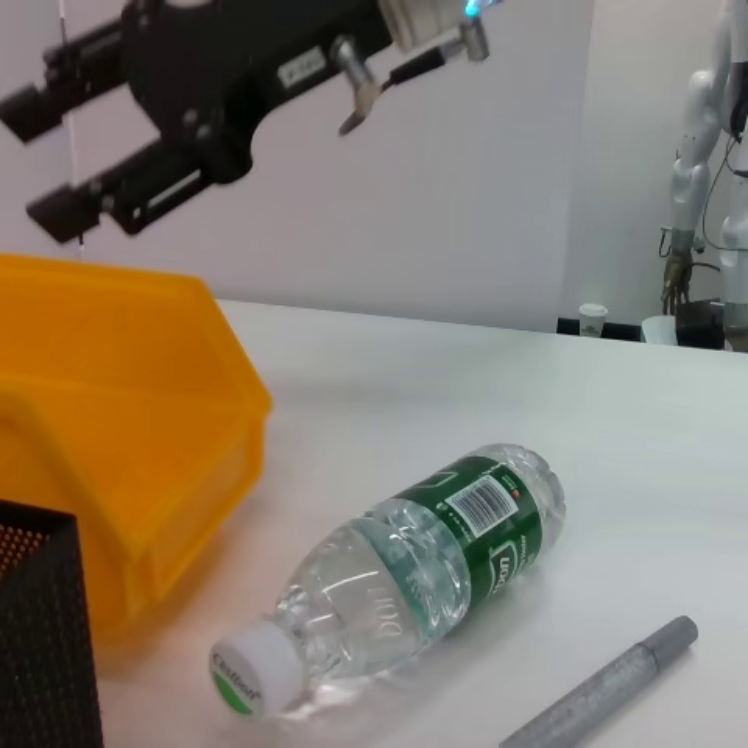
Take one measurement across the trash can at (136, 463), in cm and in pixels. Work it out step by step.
Actual size ≈ 17.2 cm
Opposite edges: (136, 271), (136, 649)
Apparent size = 649 - 271 = 378 px
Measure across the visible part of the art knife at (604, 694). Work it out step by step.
Actual size ≈ 1.5 cm
Opposite edges: (591, 676), (616, 710)
Apparent size = sqrt((616 - 591)^2 + (710 - 676)^2) = 42 px
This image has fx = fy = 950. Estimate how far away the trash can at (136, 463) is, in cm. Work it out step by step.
Depth = focal length * actual size / apparent size = 950 * 17.2 / 378 = 43.2 cm
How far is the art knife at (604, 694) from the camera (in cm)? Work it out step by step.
Depth = focal length * actual size / apparent size = 950 * 1.5 / 42 = 33.9 cm
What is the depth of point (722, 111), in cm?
210.7
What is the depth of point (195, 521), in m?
0.402
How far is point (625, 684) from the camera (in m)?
0.373
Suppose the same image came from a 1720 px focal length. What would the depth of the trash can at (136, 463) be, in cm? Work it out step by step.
Depth = focal length * actual size / apparent size = 1720 * 17.2 / 378 = 78.3 cm
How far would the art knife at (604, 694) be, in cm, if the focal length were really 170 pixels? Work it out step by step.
Depth = focal length * actual size / apparent size = 170 * 1.5 / 42 = 6.1 cm
